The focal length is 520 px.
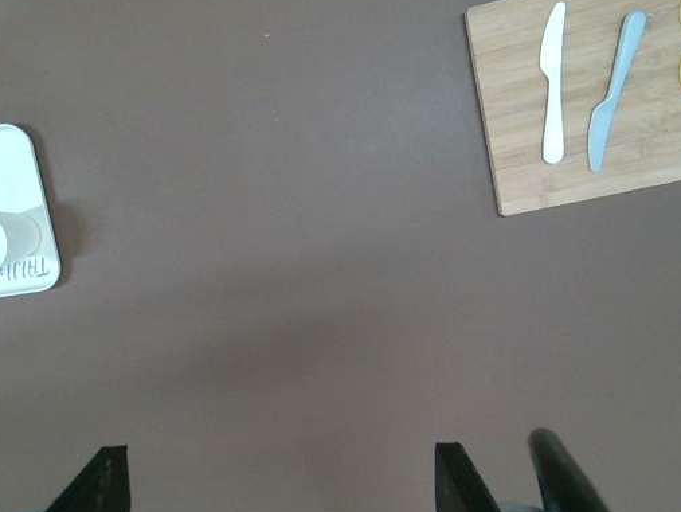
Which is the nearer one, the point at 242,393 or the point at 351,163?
the point at 351,163

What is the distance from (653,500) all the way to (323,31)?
71.9cm

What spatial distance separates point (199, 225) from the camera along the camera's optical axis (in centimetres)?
65.8

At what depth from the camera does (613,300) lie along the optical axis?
0.643 meters

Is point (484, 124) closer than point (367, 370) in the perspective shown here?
Yes

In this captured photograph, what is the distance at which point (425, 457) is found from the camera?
686mm

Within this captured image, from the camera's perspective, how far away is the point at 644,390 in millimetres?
656

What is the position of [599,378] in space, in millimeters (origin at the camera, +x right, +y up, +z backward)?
(322, -153, -657)

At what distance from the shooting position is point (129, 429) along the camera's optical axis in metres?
0.705

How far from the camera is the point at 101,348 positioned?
0.690m

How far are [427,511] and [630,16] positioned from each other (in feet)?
2.128

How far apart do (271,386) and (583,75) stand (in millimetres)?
531

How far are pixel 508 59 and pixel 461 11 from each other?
0.255 ft

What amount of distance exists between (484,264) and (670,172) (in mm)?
230

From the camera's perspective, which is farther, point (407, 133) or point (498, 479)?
point (498, 479)

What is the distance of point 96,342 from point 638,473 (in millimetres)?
731

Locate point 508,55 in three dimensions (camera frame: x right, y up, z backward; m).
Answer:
(0.190, 0.227, -0.601)

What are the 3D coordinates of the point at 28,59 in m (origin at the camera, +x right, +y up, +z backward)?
(-0.396, 0.249, -0.640)

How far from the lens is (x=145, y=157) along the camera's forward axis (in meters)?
0.650

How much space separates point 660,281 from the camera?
25.05 inches

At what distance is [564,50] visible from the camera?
0.596m
